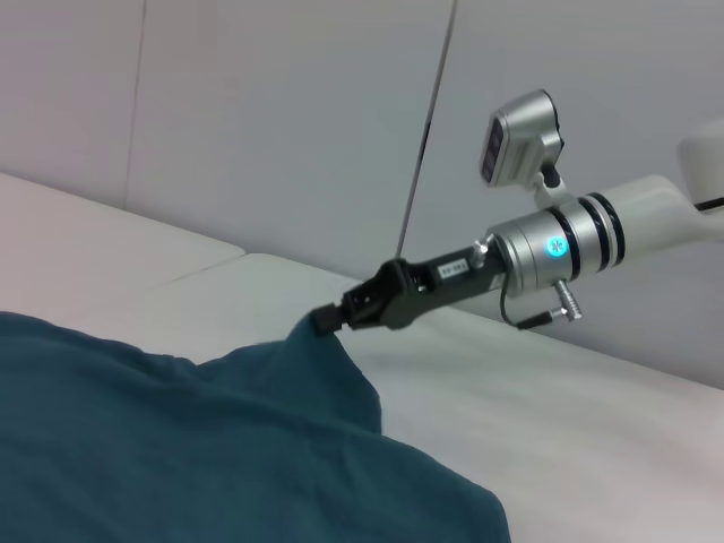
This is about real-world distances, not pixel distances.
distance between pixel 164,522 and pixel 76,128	72.4 cm
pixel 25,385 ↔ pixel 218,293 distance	27.2 cm
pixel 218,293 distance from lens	70.3 cm
